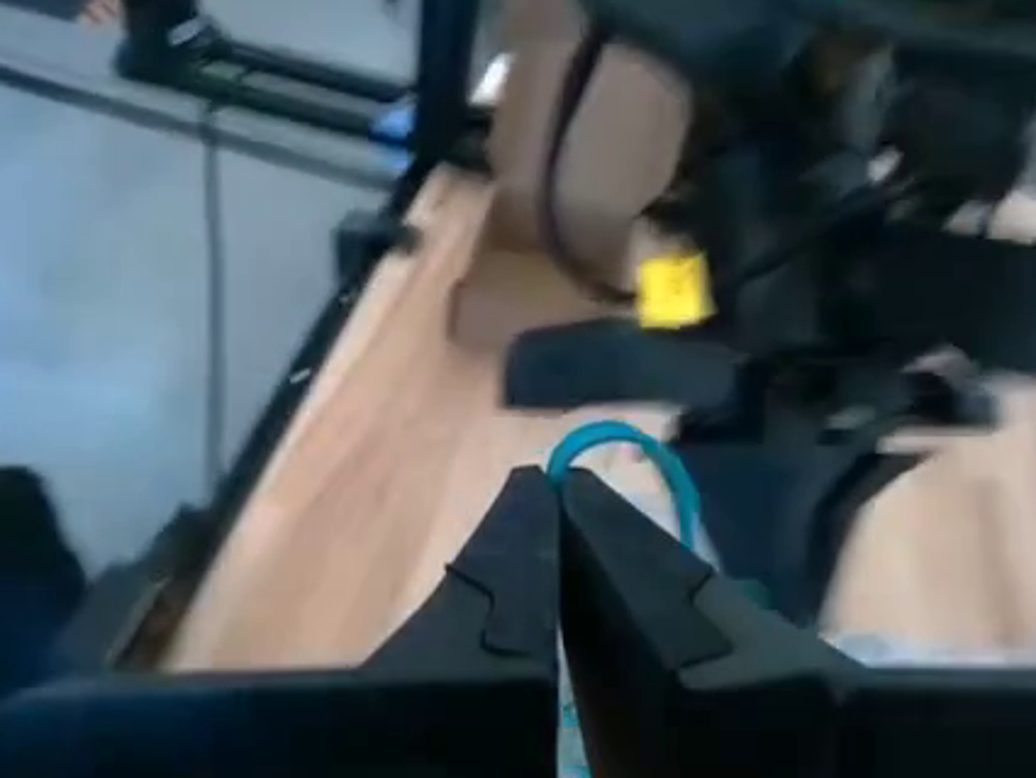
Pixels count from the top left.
need width of the yellow tag @ <671, 274>
Reply in plain English.
Answer:
Width-wise, the yellow tag @ <671, 274> comes in at 1.6 centimetres.
Can you tell how far the yellow tag @ <671, 274> is from the camera? Reply in plain English.
Answer:
The image puts the yellow tag @ <671, 274> at a depth of 18.7 centimetres.
